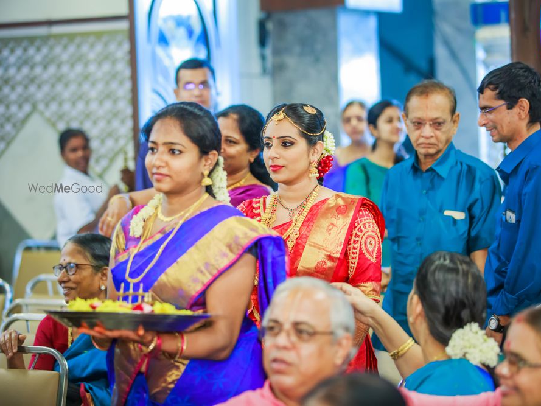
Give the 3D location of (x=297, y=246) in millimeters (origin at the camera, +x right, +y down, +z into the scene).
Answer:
(99, 162, 2809)

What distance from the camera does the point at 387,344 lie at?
7.61 ft

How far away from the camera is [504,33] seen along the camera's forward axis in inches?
300

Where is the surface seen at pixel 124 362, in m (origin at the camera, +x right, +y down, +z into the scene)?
(-0.44, 0.48, 2.30)

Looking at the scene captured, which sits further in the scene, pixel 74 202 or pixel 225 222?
pixel 74 202

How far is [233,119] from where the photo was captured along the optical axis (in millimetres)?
3503

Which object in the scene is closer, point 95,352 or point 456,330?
point 456,330

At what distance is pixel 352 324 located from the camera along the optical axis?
1.88 metres

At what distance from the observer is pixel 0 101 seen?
6599 millimetres

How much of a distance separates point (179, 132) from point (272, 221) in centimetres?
75

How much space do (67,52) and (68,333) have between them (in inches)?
157

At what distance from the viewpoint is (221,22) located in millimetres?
5131

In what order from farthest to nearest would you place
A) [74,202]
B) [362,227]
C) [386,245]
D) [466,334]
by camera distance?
[74,202] → [386,245] → [362,227] → [466,334]

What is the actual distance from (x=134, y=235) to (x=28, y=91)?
4.61 metres

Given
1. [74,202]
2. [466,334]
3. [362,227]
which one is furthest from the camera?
[74,202]

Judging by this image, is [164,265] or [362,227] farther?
[362,227]

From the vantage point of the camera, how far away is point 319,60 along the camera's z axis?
612 centimetres

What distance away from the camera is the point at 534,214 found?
2942mm

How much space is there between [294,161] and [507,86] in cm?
100

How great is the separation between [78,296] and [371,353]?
1217mm

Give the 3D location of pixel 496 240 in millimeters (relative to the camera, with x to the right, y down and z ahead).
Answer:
(946, 155, 3172)

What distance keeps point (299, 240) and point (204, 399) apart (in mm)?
777

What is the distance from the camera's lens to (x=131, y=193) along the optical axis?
11.9ft
